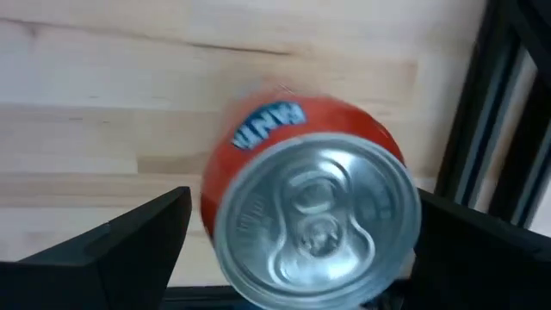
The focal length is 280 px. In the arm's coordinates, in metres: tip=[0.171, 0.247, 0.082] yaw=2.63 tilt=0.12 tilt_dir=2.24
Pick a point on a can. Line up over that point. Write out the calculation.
Can: pixel (336, 211)
Spot straight below the gripper: (301, 203)
Offset right in the image ≈ 0.004 m
Offset up in the image ≈ 0.015 m (as if seen from straight overhead; perspective puts the point's pixel below the landing spot)
Image right, in the arm's axes = (cos(yaw), sin(yaw)) = (cos(2.63), sin(2.63)) = (-0.872, 0.490)
Image up, in the arm's axes = (-sin(yaw), cos(yaw)) = (-0.490, -0.872)
Move = offset right · image right + offset up · image up = 0.004 · (-0.872, 0.490) + 0.015 · (-0.490, -0.872) = (-0.011, -0.011) m
New position = tip + move = (0.171, 0.247) + (-0.011, -0.011) = (0.160, 0.236) m
Length of the move = √((-0.011)² + (-0.011)²) = 0.016 m
Already lined up (within 0.02 m)? 0.016 < 0.02, so yes
